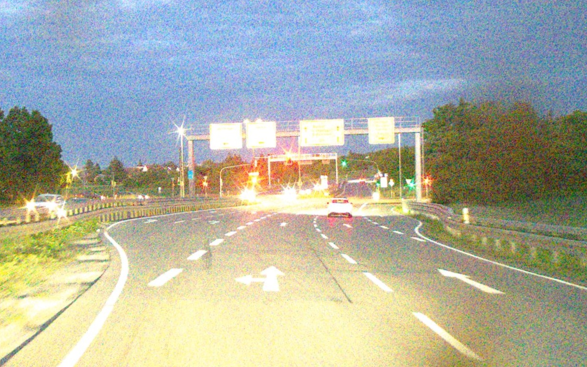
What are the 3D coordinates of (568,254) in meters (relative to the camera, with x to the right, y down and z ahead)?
(6.70, 1.67, 20.97)

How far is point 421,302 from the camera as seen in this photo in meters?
12.5

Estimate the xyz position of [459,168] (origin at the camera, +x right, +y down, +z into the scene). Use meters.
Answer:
(15.41, -1.32, 79.14)

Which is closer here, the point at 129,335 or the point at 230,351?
the point at 230,351

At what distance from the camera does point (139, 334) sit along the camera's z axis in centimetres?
919

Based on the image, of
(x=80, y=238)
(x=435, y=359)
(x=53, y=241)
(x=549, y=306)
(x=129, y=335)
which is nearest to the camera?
(x=435, y=359)

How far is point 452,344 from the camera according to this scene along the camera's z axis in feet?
29.3

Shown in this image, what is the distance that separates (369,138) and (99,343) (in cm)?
7093

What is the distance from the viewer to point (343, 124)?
79.1 meters

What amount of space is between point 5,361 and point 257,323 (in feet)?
9.99

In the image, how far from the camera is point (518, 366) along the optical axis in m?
7.76

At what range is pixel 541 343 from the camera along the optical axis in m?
9.02

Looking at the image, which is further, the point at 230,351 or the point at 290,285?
the point at 290,285

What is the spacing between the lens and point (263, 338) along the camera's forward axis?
915 centimetres

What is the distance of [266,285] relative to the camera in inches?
563

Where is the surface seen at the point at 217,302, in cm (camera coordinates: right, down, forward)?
(-109, 163, 1207)

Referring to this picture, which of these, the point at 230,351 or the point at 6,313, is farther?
the point at 6,313

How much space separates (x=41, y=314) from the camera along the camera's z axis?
37.6 ft

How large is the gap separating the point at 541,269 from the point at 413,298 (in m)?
7.61

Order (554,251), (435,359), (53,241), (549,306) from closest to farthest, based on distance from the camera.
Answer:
(435,359), (549,306), (554,251), (53,241)

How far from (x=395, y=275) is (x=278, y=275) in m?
2.33

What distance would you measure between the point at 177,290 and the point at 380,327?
14.9ft

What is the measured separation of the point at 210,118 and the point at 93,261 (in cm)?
5937
